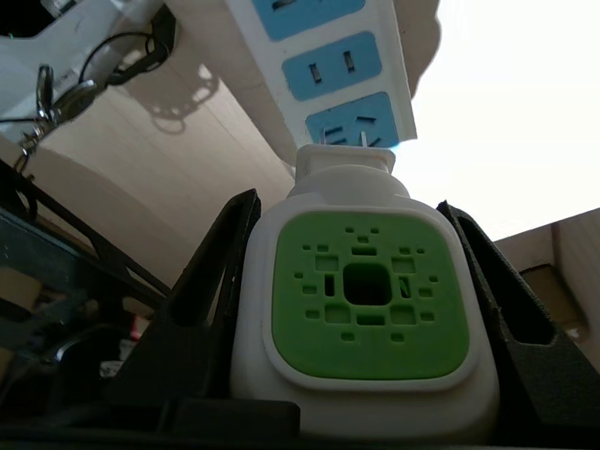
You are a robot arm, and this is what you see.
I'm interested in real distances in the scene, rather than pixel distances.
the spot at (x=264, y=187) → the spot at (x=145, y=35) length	60 centimetres
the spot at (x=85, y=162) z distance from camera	116 centimetres
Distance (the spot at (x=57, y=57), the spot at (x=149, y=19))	16 centimetres
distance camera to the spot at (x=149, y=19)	67 centimetres
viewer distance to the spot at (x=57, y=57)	67 centimetres
